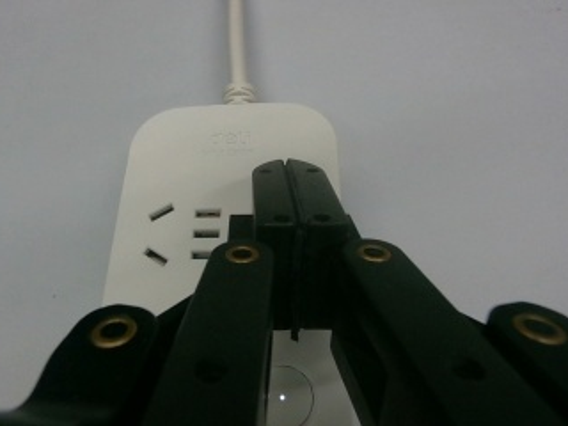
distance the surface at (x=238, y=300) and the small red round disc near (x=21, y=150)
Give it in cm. I can't spot any small red round disc.
Locate the white power strip with one point. (x=183, y=178)
At which pixel can you see the round button, and how far away, in cm? (x=290, y=391), 8.3 cm
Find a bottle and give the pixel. This photo doesn't show any bottle.
